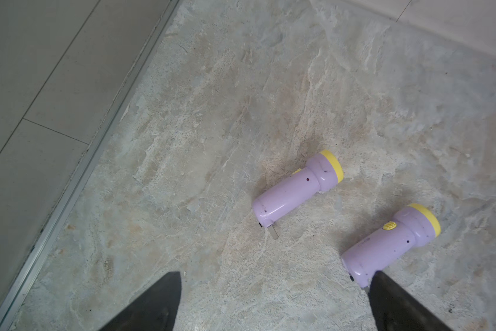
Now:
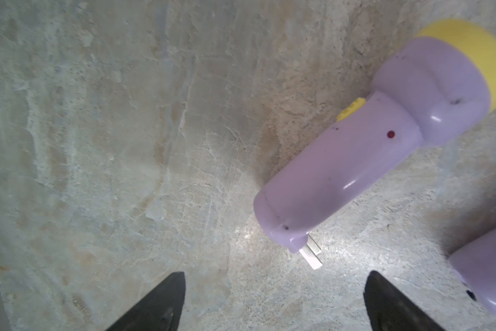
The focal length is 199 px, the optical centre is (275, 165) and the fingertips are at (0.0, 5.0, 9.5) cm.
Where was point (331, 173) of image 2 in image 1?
[286, 190]
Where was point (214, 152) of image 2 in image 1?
[235, 181]
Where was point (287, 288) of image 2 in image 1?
[255, 270]
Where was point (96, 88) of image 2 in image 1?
[190, 142]
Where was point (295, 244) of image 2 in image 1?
[267, 222]
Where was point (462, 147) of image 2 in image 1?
[343, 201]
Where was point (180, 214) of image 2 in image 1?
[206, 210]
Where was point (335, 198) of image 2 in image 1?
[287, 202]
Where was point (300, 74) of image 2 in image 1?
[279, 157]
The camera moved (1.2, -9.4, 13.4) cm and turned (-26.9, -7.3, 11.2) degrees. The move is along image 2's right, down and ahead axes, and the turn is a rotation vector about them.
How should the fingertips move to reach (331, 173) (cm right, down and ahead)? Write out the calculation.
In image 1: (286, 190)
Lens distortion: small
With the camera's turn undone = (286, 190) rotated by (26.9, 7.3, -11.2) degrees = (309, 88)
Shift in y = 88 - 173 = -85 px
Pixels from centre = 88 - 165 = -77 px
Depth = (focal length * move down - pixels from centre * move ahead) / shift = (199 * (-9.4) - (-77) * 13.4) / (-85) = (-1870.6 - (-1031.8)) / (-85) = -838.8 / (-85) = 9.9 cm
Right of the camera = (x - centre x) * depth / focal length = (331 - 275) * 9.9 / 199 = 2.8 cm
Down from the camera = (y - centre y) * depth / focal length = (173 - 165) * 9.9 / 199 = 0.4 cm
From the fingertips = (right, down, depth) - fingertips = (2.8, 0.4, 9.9) - (0.0, 5.0, 9.5) = (2.8, -4.6, 0.4) cm
Would the fingertips close on that exact spot? no
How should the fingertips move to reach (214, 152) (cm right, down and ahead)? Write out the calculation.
In image 1: (235, 181)
Lens distortion: small
With the camera's turn undone = (235, 181) rotated by (26.9, 7.3, -11.2) degrees = (254, 90)
Shift in y = 90 - 152 = -62 px
Pixels from centre = 90 - 165 = -75 px
Depth = (focal length * move down - pixels from centre * move ahead) / shift = (199 * (-9.4) - (-75) * 13.4) / (-62) = (-1870.6 - (-1005)) / (-62) = -865.6 / (-62) = 14.0 cm
Right of the camera = (x - centre x) * depth / focal length = (214 - 275) * 14.0 / 199 = -4.3 cm
Down from the camera = (y - centre y) * depth / focal length = (152 - 165) * 14.0 / 199 = -0.9 cm
From the fingertips = (right, down, depth) - fingertips = (-4.3, -0.9, 14.0) - (0.0, 5.0, 9.5) = (-4.3, -5.9, 4.5) cm
Would the fingertips close on that exact spot? no
